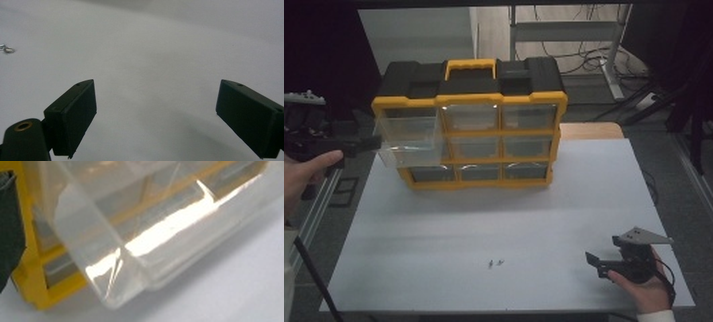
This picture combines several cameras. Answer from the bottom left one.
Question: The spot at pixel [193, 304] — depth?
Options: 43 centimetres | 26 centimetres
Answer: 43 centimetres

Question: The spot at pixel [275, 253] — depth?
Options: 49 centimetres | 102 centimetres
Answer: 49 centimetres

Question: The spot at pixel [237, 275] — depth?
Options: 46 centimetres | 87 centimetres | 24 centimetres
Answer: 46 centimetres

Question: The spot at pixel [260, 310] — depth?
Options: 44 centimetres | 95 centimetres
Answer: 44 centimetres

